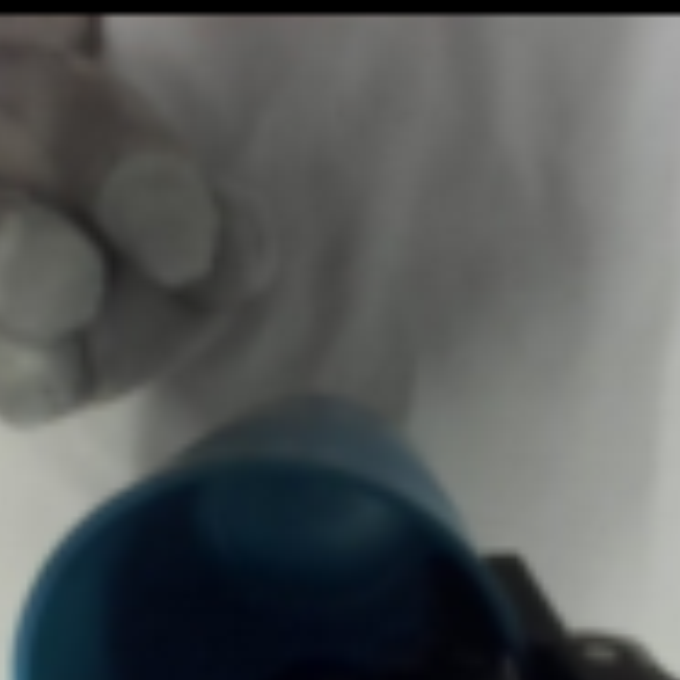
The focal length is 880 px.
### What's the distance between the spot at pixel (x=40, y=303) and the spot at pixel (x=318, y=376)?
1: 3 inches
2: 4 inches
2

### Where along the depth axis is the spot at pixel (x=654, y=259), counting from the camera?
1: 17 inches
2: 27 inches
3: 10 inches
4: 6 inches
3

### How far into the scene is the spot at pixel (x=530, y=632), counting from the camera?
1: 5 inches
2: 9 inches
1

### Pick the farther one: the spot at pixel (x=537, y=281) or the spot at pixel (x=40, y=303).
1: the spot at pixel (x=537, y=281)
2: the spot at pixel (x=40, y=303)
1

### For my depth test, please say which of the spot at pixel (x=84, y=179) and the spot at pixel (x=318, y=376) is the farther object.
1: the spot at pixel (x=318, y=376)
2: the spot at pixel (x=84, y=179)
1

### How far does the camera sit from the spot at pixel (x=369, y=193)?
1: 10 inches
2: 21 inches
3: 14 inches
1

